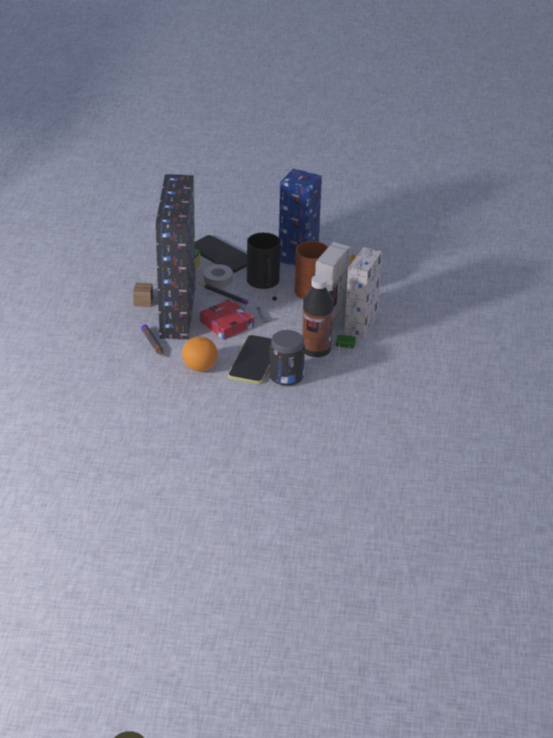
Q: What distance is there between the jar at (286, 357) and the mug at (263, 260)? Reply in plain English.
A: Somewhere around 0.35 m.
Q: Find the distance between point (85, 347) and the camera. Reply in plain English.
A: 3.01 m.
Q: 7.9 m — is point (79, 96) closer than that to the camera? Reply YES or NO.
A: YES
